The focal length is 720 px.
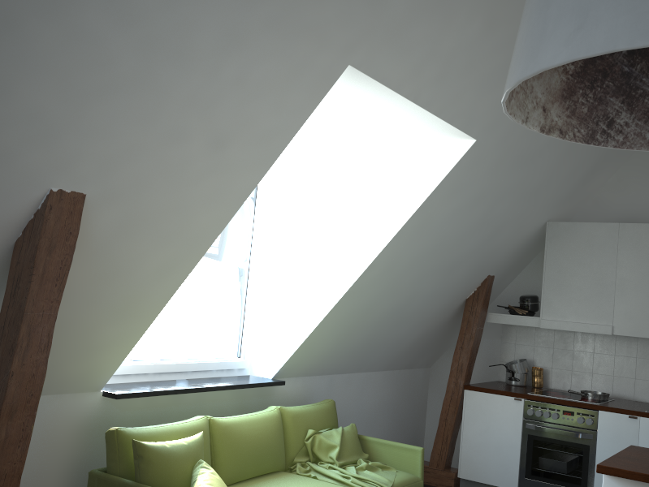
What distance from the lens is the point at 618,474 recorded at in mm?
3115

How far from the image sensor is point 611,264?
573cm

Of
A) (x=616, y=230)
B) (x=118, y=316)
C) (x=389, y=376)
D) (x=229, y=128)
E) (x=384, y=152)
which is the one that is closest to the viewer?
(x=229, y=128)

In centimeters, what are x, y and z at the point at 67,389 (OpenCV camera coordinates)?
(-129, 73, 369)

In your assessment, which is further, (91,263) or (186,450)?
(186,450)

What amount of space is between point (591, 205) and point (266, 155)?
4.03 m

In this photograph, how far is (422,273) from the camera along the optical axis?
530 centimetres

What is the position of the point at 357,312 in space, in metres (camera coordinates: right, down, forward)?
(0.24, 0.49, 5.11)

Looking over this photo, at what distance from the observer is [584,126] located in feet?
5.23

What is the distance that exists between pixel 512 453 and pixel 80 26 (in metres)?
4.75

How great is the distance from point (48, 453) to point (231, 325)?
23.6 m

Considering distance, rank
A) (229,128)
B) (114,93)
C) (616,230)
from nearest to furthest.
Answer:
(114,93), (229,128), (616,230)

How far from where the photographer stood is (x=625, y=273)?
5.66 metres

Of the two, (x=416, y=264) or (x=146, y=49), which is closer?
(x=146, y=49)

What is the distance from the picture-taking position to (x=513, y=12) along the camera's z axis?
363 cm

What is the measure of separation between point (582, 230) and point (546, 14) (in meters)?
5.05

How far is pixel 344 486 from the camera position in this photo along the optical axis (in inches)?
169

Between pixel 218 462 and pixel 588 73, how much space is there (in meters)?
3.19

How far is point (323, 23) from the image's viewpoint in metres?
2.92

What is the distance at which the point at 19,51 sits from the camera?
226 cm

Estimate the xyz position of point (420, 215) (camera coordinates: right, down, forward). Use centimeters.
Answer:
(62, -18, 462)

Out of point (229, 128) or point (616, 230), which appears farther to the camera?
point (616, 230)

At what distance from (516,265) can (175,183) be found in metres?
4.10
